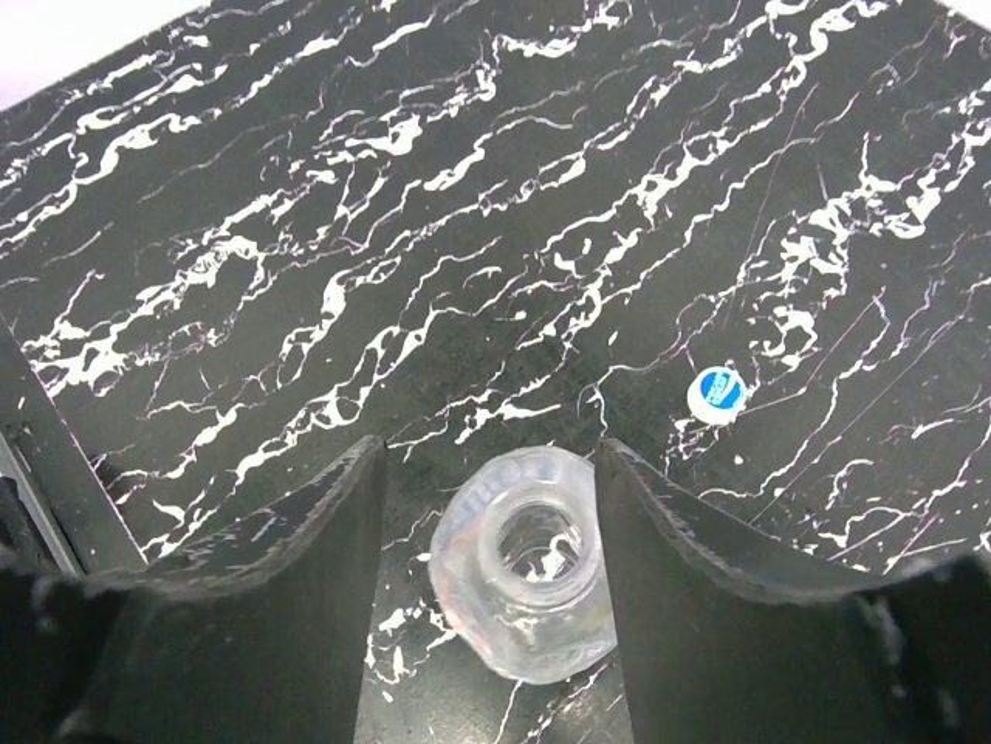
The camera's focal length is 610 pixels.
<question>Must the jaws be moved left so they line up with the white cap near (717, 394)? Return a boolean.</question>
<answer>false</answer>
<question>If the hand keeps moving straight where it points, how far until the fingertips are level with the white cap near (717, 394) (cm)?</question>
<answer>13.3 cm</answer>
